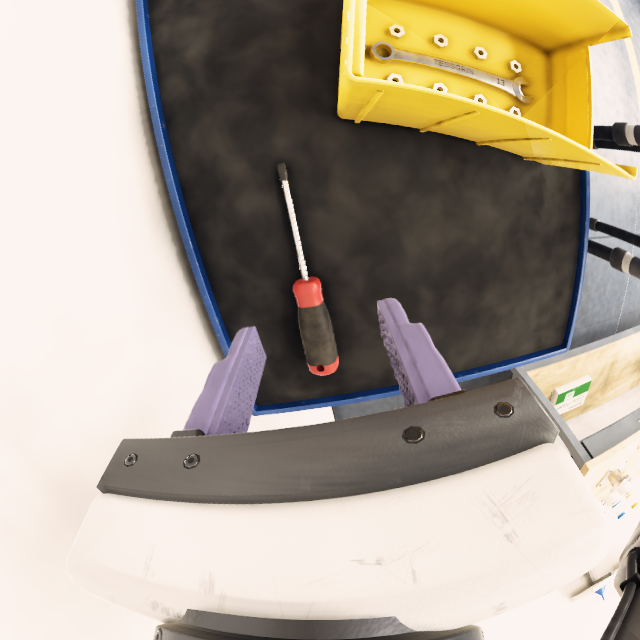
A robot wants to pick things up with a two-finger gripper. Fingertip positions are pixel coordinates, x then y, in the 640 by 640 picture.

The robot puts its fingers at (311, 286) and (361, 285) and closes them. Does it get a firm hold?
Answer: No

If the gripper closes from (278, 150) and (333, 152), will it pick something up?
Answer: No

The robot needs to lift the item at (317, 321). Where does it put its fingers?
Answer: [[281, 275], [329, 267]]

